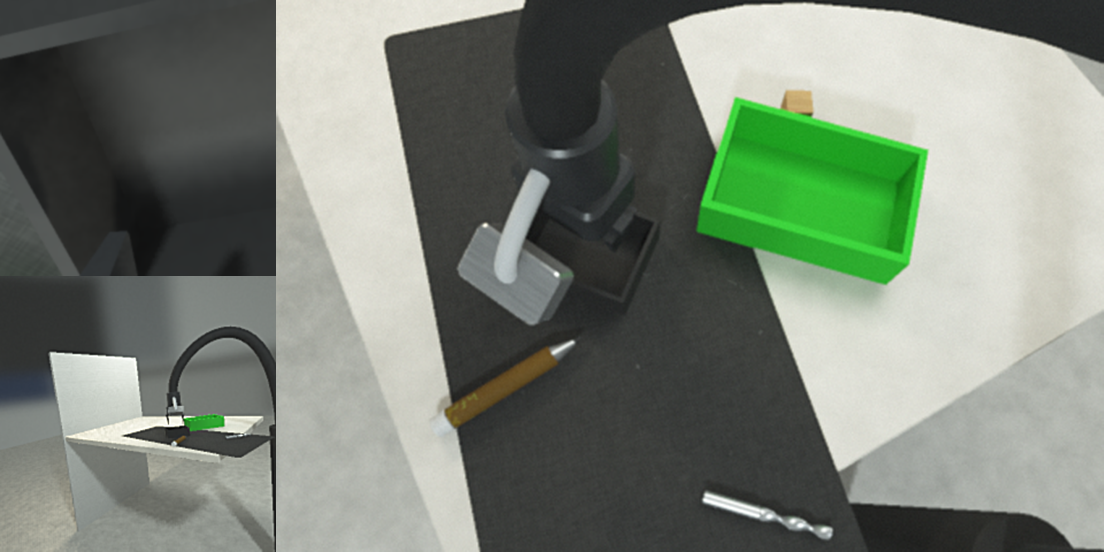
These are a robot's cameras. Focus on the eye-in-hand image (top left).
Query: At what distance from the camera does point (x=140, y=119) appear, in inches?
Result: Roughly 5.4 inches.
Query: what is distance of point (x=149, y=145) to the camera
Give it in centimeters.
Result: Roughly 14.1 centimeters.
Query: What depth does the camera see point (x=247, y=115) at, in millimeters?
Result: Roughly 131 millimeters.
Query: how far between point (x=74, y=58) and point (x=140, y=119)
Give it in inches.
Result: Roughly 0.9 inches.
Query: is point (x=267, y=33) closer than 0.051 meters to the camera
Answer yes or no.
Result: No.
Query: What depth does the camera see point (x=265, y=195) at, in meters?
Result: Roughly 0.145 meters.
